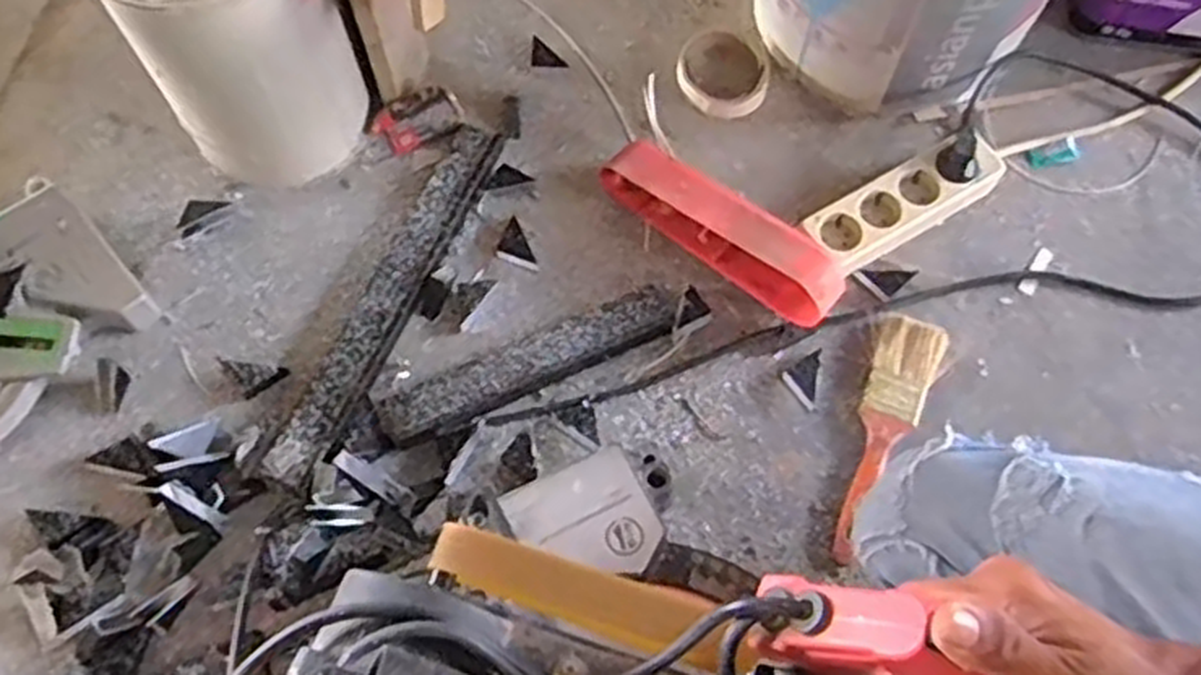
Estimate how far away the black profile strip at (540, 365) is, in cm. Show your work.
Edge pixels: (380, 429), (695, 291)
True span ≈ 29.9 cm
Span in the image = √((695 − 380)² + (429 − 291)²) = 344 px
Focal length ≈ 950 px
Depth = focal length × true span / span in the image = 950 × 29.9 / 344 = 82.6 cm
